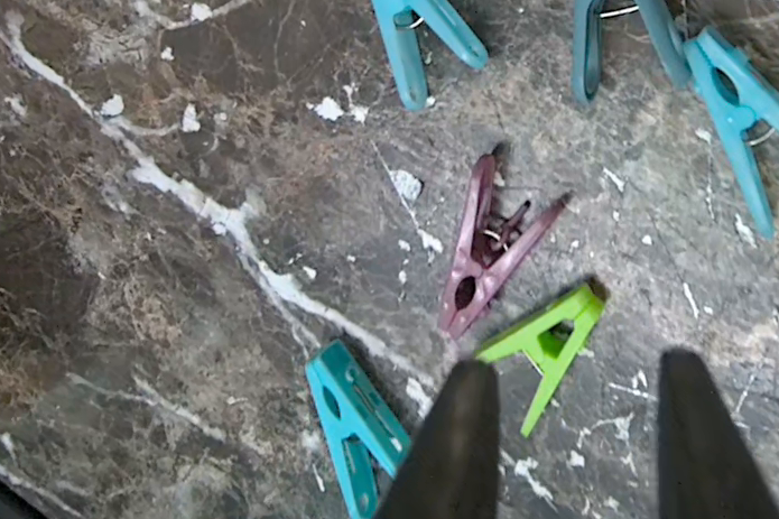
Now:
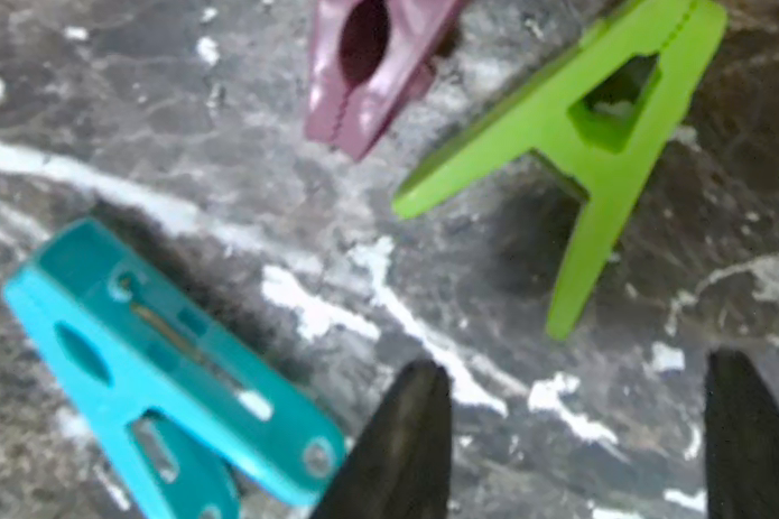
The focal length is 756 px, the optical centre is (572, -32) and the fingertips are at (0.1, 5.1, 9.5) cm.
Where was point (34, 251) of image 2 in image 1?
[314, 350]
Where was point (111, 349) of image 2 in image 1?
[343, 402]
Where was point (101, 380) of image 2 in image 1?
[336, 416]
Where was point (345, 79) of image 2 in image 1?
[456, 304]
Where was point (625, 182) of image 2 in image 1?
[558, 370]
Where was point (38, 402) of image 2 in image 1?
[295, 425]
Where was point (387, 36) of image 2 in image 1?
[474, 291]
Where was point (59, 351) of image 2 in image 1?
[321, 398]
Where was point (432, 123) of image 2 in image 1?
[488, 327]
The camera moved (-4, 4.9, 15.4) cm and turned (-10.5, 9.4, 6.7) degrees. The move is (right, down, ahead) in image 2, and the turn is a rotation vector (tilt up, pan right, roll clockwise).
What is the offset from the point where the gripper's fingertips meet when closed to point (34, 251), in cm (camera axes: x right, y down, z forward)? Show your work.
Match in image 1: (314, 350)
Lens distortion: small
Without the rotation = (314, 350) rotated by (10.5, -9.4, -6.7) degrees = (232, 241)
Disparity in x = 232 − 34 = 198 px
Pixels from centre = 232 − 572 = -340 px
Depth = (focal length × move right − pixels from centre × move ahead) / disparity = (756 × (-4) − (-340) × 15.4) / 198 = (-3024 − (-5236)) / 198 = 2212 / 198 = 11.2 cm
Right of the camera ≈ -8.0 cm
Down from the camera ≈ 3.9 cm
Offset = (right, down, depth) − fingertips = (-8.0, 3.9, 11.2) − (0.1, 5.1, 9.5) = (-8.1, -1.2, 1.7) cm
Would the fingertips close on that exact spot? no
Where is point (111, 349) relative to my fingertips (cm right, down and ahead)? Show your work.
Match in image 1: (343, 402)
Lens distortion: small, but non-square pixels can throw off triangulation
Depth by eye ≈ 11.0 cm
Right of the camera ≈ -6.7 cm
Down from the camera ≈ 5.2 cm
Offset = (right, down, depth) − fingertips = (-6.7, 5.2, 11.0) − (0.1, 5.1, 9.5) = (-6.8, 0.1, 1.5) cm
Would the fingertips close on that exact spot? no
